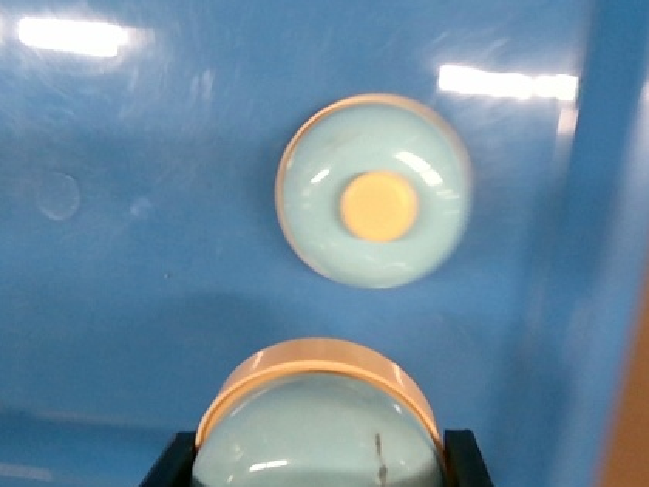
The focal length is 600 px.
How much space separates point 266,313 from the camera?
219 millimetres

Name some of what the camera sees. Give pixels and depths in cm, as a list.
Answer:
- pale blue bell (316, 475): 12.2 cm

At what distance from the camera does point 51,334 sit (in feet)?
0.734

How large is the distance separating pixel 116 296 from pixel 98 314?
0.033 feet

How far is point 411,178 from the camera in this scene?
0.172m

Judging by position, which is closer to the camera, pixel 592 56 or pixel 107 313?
pixel 592 56

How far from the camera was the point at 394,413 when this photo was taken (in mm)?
130

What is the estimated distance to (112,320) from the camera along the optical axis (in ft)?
0.728

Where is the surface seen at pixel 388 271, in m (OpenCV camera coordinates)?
(0.019, 0.008, 0.179)

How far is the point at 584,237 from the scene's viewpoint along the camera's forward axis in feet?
0.627

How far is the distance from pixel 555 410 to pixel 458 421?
4.0 cm

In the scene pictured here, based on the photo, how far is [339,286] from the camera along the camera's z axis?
0.709ft

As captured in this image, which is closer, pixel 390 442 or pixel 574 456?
pixel 390 442

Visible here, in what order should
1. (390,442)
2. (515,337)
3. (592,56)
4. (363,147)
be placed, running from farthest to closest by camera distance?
(515,337) > (592,56) > (363,147) > (390,442)

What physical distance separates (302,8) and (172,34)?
0.044m

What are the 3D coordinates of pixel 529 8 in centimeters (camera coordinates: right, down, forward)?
(6.9, -7.9, 19.5)

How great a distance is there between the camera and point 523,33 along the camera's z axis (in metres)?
0.196

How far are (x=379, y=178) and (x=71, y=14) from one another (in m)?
0.120
